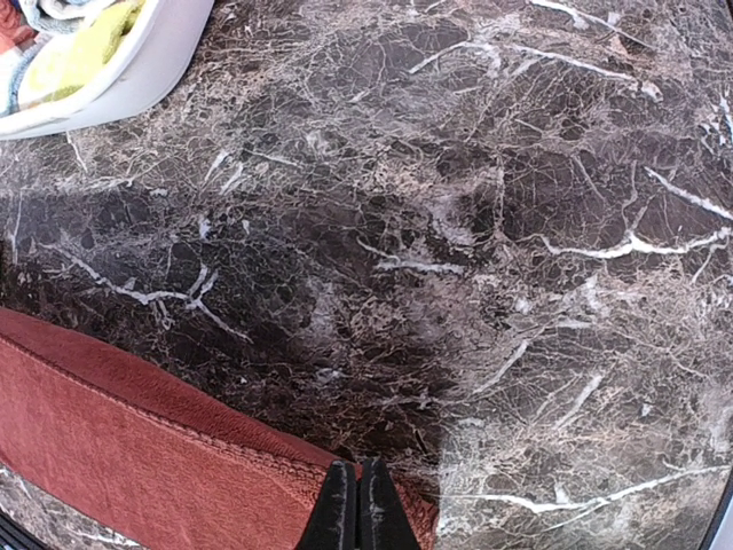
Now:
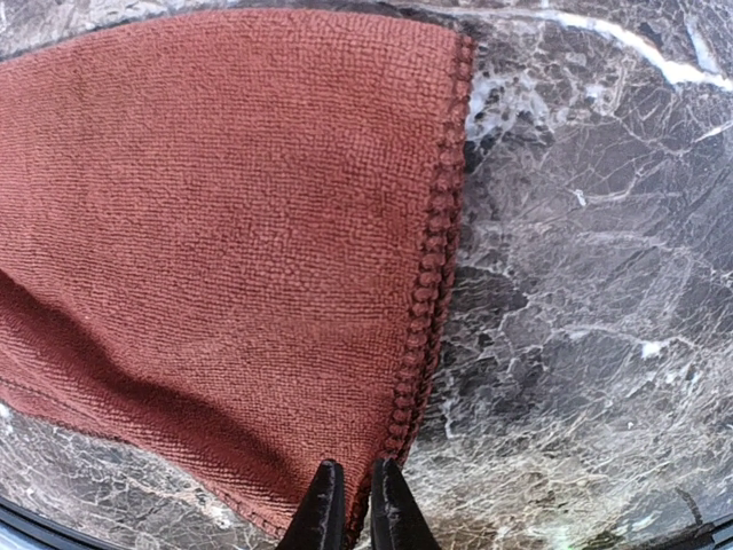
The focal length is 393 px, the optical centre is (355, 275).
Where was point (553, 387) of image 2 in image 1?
out of view
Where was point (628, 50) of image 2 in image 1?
[515, 504]
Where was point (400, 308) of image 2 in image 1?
out of view
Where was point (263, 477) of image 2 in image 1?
out of view
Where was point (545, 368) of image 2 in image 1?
out of view
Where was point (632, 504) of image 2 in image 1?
out of view
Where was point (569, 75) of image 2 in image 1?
[483, 516]
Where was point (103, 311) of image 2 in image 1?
out of view
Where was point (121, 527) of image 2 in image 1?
out of view
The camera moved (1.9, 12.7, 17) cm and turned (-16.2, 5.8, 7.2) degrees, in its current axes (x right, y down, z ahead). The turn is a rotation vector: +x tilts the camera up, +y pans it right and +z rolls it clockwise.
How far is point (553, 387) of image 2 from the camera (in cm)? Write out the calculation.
Match in image 1: out of view, so can't triangulate
Depth by eye ≈ 10.6 cm
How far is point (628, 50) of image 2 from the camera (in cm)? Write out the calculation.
Match in image 1: (515, 504)
Lens distortion: too large to triangulate
Depth by eye ≈ 7.4 cm
